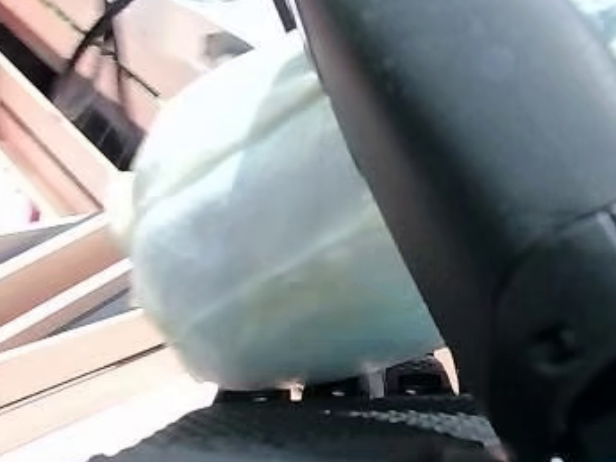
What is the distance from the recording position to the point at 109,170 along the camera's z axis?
0.775 metres

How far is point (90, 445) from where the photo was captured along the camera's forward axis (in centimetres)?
60.3

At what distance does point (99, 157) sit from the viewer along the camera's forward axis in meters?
0.791

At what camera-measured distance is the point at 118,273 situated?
2.001 ft
